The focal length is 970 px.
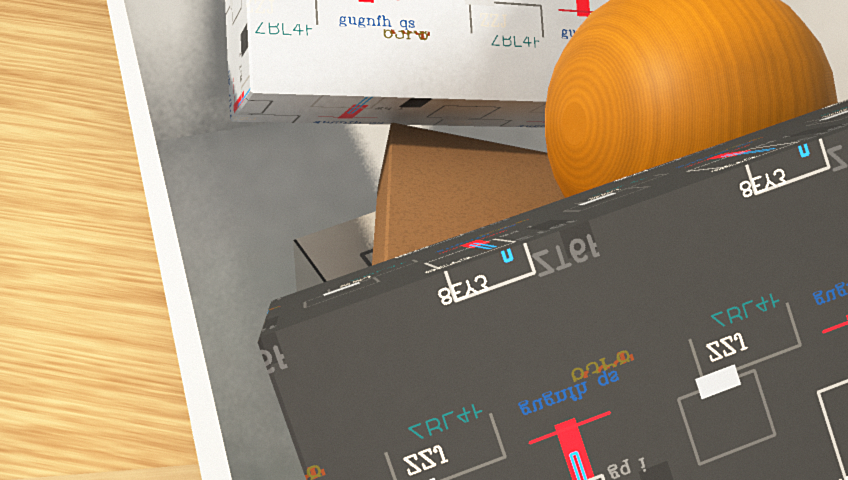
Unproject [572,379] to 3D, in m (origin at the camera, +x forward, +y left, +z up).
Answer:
(0.162, -0.025, -0.023)

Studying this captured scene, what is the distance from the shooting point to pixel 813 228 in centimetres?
16.7

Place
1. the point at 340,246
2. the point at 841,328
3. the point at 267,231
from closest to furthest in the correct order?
the point at 841,328, the point at 340,246, the point at 267,231

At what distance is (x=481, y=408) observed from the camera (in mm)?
160

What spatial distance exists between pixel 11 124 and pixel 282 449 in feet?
0.761

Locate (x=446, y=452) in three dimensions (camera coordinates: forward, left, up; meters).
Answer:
(0.160, -0.004, -0.035)

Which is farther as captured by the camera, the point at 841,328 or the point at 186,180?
the point at 186,180

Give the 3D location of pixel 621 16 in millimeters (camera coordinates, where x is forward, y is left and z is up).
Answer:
(261, -53, 60)

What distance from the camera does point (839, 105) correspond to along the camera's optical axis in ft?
0.739

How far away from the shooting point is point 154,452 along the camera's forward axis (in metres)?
0.318

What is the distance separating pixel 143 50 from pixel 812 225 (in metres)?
0.314

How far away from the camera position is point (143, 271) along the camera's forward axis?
1.250ft

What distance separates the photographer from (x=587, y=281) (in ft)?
0.531

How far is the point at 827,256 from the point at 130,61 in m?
0.190

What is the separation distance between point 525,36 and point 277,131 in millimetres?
150

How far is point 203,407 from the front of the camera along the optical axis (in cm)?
18.2

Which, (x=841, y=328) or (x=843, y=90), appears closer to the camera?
(x=841, y=328)

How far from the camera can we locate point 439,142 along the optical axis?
351 millimetres

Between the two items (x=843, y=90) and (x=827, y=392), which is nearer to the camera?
(x=827, y=392)

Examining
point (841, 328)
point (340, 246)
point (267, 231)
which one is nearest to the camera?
point (841, 328)

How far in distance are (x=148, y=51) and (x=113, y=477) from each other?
18.5 centimetres

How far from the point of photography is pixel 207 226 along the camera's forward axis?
1.302 ft

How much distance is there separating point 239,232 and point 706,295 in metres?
0.261
